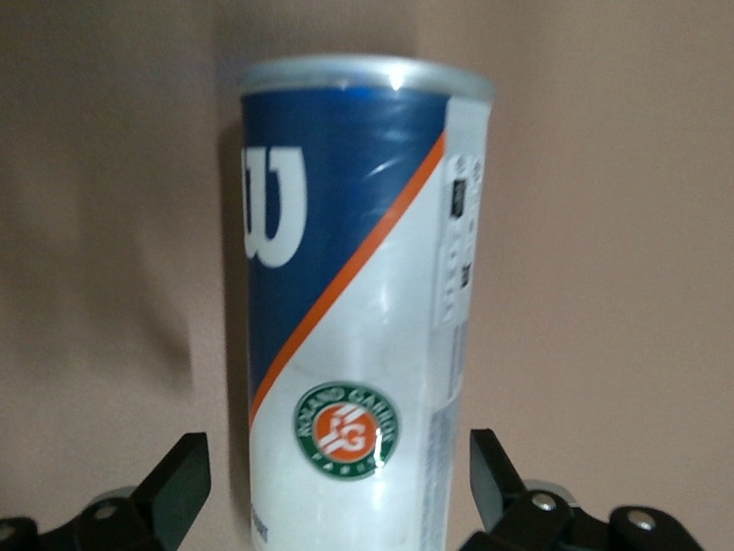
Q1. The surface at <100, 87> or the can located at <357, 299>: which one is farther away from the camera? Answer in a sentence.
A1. Between the surface at <100, 87> and the can located at <357, 299>, the object deeper in the scene is the surface at <100, 87>.

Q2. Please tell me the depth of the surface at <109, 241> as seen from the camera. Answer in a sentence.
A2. The scene depth at the surface at <109, 241> is 15.8 cm.

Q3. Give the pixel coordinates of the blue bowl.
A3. This photo doesn't show any blue bowl.

